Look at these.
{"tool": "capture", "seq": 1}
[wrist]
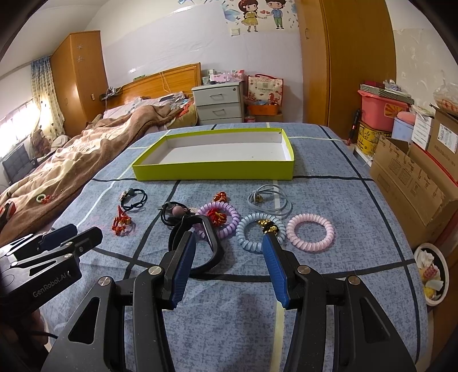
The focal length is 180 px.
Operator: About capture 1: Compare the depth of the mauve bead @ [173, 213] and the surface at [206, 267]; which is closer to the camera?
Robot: the surface at [206, 267]
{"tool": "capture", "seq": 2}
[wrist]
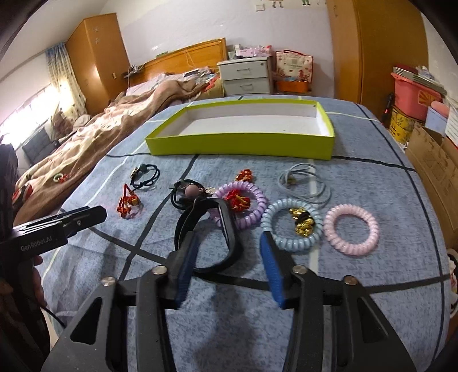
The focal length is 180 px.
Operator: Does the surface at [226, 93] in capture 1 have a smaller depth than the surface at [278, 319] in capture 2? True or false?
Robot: false
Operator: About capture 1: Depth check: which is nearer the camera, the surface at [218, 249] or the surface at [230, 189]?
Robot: the surface at [218, 249]
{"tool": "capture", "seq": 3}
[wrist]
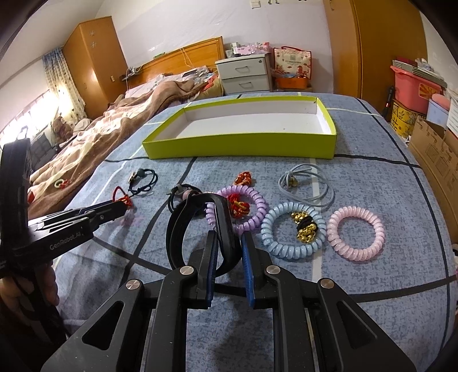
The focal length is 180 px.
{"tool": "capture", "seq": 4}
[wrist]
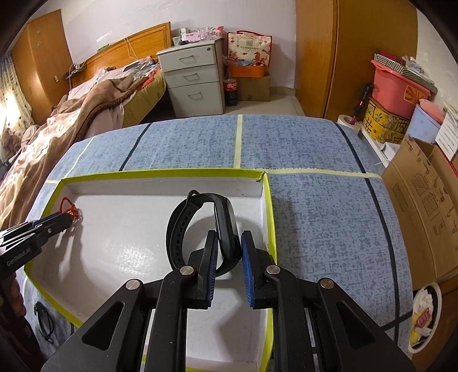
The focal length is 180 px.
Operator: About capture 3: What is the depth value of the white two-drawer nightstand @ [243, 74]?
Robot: 113.1 cm
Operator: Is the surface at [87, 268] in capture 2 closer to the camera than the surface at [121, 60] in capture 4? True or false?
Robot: true
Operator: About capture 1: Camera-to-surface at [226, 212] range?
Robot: 21.1 cm
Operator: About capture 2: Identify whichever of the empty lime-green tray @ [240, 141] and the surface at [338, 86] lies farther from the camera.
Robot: the surface at [338, 86]
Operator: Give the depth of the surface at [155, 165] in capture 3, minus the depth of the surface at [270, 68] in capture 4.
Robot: -98.3 cm
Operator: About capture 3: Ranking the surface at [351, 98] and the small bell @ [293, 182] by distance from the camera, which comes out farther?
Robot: the surface at [351, 98]
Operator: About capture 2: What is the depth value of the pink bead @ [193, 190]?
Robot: 17.9 cm
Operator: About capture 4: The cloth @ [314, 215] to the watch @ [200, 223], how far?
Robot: 10.1 cm
